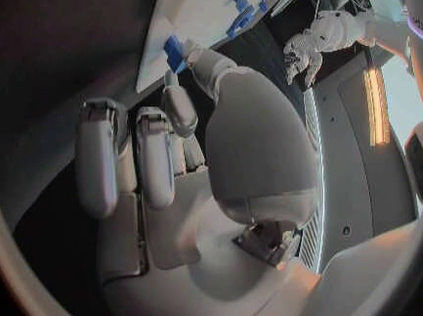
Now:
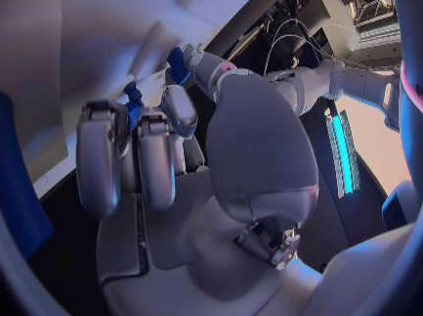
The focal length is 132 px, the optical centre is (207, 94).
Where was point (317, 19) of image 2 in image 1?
out of view
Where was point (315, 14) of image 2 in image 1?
out of view
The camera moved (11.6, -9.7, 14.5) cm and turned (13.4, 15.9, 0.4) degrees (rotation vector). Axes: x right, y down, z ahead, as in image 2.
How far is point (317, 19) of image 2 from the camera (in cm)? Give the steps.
In image 1: out of view, so can't triangulate
Depth ≈ 100.6 cm
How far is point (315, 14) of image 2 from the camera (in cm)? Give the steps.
In image 1: out of view, so can't triangulate
Depth ≈ 100.5 cm
